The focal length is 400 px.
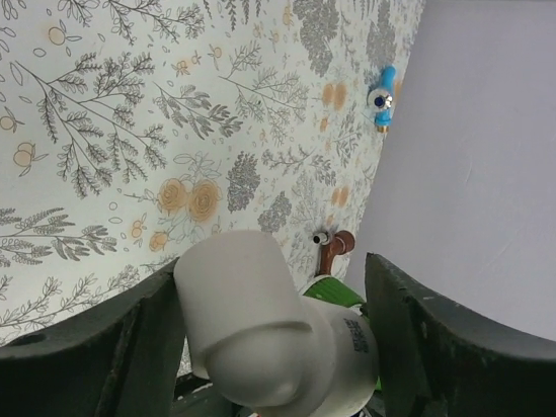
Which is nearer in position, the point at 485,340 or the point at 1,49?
the point at 485,340

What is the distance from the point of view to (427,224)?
0.796 meters

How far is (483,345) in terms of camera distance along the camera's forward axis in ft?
0.220

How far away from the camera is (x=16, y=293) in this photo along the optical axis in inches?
9.24

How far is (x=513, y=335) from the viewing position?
77mm

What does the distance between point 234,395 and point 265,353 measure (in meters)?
0.015

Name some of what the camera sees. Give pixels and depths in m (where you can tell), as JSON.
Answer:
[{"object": "reddish-brown faucet", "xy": [335, 250], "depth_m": 0.633}, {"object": "green faucet", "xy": [333, 294]}]

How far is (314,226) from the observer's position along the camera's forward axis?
594 millimetres

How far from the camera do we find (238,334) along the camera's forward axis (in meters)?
0.097

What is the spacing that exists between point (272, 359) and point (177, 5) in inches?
10.55

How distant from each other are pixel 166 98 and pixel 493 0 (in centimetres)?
77.4

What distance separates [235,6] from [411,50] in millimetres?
624

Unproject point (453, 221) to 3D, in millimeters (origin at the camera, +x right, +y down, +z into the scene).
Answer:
(346, 25, 776)

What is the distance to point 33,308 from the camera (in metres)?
0.246

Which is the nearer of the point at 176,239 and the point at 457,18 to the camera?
the point at 176,239

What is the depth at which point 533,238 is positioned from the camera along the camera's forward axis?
711mm

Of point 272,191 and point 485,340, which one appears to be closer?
point 485,340

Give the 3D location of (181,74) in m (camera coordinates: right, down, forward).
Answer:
(-0.072, -0.101, 0.301)
